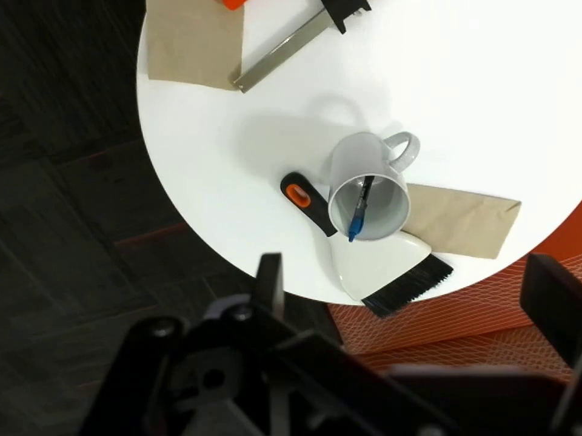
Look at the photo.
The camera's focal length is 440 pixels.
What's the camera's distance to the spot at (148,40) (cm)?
50.9 centimeters

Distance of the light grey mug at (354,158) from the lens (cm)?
49.7 centimeters

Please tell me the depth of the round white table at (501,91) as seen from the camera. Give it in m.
0.529 meters

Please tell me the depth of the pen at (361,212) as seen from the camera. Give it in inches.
19.5 inches

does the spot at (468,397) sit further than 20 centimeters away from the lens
no

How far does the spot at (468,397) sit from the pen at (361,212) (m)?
0.414 meters

